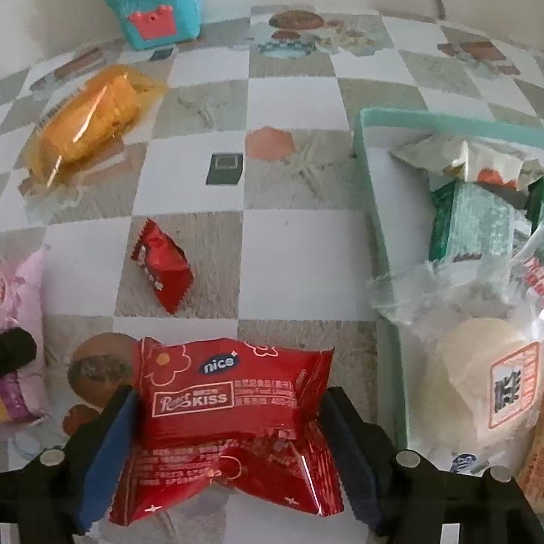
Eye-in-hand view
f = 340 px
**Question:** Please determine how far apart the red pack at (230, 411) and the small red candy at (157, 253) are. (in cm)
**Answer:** 8.6

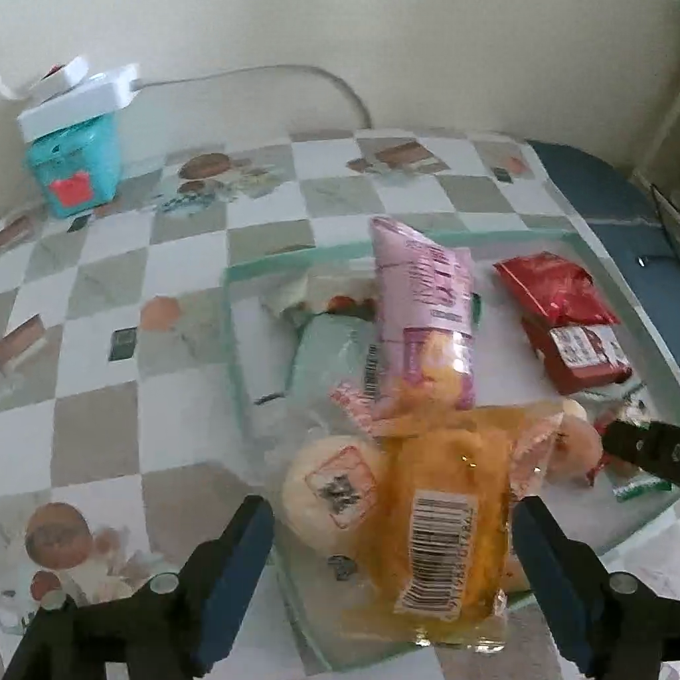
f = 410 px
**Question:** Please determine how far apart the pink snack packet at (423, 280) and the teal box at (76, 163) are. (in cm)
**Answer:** 32.1

